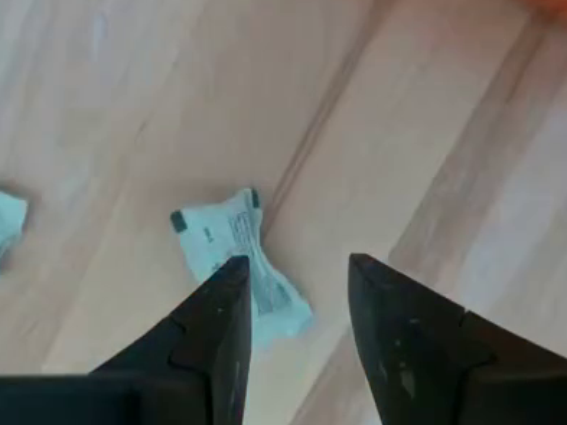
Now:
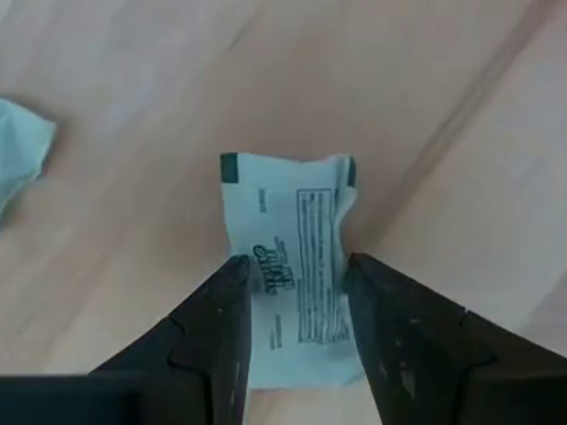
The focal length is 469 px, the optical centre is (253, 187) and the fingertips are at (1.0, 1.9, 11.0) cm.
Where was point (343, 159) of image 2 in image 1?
[247, 192]
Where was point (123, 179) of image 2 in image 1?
[79, 231]
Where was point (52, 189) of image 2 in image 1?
[31, 243]
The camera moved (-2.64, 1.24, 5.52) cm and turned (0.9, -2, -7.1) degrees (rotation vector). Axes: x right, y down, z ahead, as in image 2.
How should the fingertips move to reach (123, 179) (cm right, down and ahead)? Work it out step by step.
Same point in image 1: (79, 231)
Lens distortion: small
Without the rotation = (79, 231) rotated by (-0.9, 2, 7.1) degrees = (93, 217)
Shift in y = 217 − 179 = 38 px
Pixels from centre = 217 − 187 = 30 px
Depth = (focal length × move down − pixels from centre × move ahead) / shift = (469 × 1.24 − 30 × 5.52) / 38 = (581.56 − 165.6) / 38 = 415.96 / 38 = 10.9 cm
Right of the camera = (x − centre x) × depth / focal length = (123 − 253) × 10.9 / 469 = -3.0 cm
Down from the camera = (y − centre y) × depth / focal length = (179 − 187) × 10.9 / 469 = -0.2 cm
Offset = (right, down, depth) − fingertips = (-3.0, -0.2, 10.9) − (1.0, 1.9, 11.0) = (-4.0, -2.1, -0.1) cm
Is that point where the fingertips would close? no
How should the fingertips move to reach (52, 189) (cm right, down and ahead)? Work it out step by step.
Same point in image 1: (31, 243)
Lens distortion: small
Without the rotation = (31, 243) rotated by (-0.9, 2, 7.1) degrees = (45, 223)
Shift in y = 223 − 189 = 34 px
Pixels from centre = 223 − 187 = 36 px
Depth = (focal length × move down − pixels from centre × move ahead) / shift = (469 × 1.24 − 36 × 5.52) / 34 = (581.56 − 198.72) / 34 = 382.84 / 34 = 11.3 cm
Right of the camera = (x − centre x) × depth / focal length = (52 − 253) × 11.3 / 469 = -4.8 cm
Down from the camera = (y − centre y) × depth / focal length = (189 − 187) × 11.3 / 469 = 0.0 cm
Offset = (right, down, depth) − fingertips = (-4.8, 0.0, 11.3) − (1.0, 1.9, 11.0) = (-5.8, -1.9, 0.3) cm
Is that point where the fingertips would close? no
